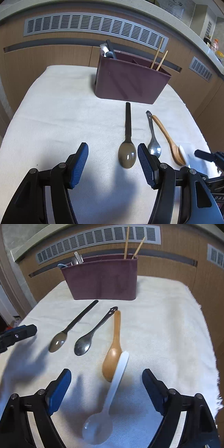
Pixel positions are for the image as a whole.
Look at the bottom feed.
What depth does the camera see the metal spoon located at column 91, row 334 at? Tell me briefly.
The metal spoon located at column 91, row 334 sits about 186mm away.
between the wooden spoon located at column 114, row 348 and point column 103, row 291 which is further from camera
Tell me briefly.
Point column 103, row 291 sits farther back.
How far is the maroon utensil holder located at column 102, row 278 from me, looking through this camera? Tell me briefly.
Roughly 212mm from the viewpoint.
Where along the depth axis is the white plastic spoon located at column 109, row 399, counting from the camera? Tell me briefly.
I'd say 115mm.
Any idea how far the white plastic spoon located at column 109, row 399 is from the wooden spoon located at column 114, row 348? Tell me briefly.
Around 75mm, point to point.
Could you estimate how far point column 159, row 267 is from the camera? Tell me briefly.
I'd say 305mm.
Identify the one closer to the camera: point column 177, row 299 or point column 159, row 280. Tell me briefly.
Point column 177, row 299 sits closer.
